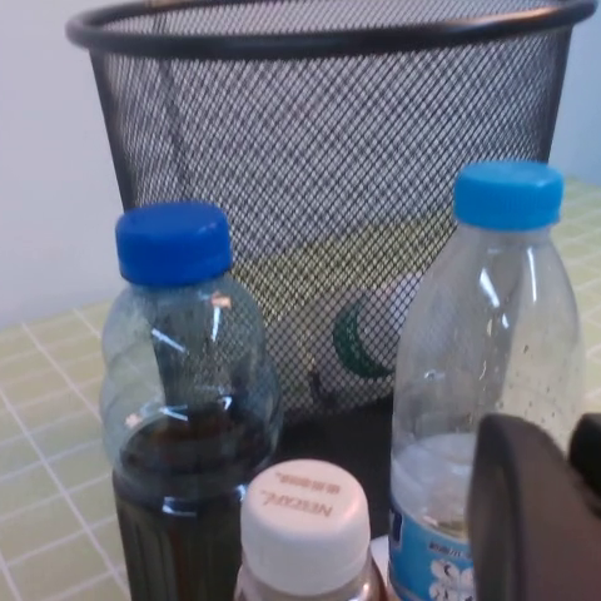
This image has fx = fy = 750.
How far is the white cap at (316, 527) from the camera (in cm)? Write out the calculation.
Physical span ≈ 3.1 cm
Endpoints: (242, 527), (368, 527)
Apparent span = 368 - 242 = 126 px
Distance = focal length × physical span / apparent span = 750 × 3.1 / 126 = 18.5 cm
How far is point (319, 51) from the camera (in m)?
0.290
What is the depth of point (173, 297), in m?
0.259
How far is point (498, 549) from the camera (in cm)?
9.7
